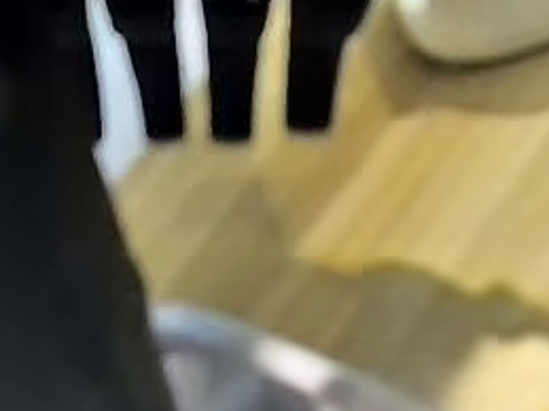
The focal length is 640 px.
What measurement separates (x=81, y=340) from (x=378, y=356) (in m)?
0.100

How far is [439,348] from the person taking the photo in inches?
5.84

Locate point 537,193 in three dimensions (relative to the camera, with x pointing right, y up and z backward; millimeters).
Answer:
(58, 3, -148)

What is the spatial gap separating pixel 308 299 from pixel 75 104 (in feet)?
0.443

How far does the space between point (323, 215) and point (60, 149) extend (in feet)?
0.479

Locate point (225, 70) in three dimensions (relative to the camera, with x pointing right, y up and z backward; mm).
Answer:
(-10, 26, -118)

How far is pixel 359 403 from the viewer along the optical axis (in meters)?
0.133

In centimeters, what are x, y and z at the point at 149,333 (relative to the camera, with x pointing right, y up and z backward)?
(-1.8, -1.8, -9.2)

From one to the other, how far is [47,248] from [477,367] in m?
0.099

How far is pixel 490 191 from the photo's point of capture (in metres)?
0.158

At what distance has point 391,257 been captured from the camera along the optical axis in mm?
174

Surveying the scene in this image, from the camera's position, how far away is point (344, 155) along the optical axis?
21.2 centimetres

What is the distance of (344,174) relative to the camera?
0.207 metres

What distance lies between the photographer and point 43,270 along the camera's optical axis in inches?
2.70

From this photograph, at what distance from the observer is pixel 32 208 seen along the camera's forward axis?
0.211 ft

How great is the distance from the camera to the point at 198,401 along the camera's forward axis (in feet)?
0.451
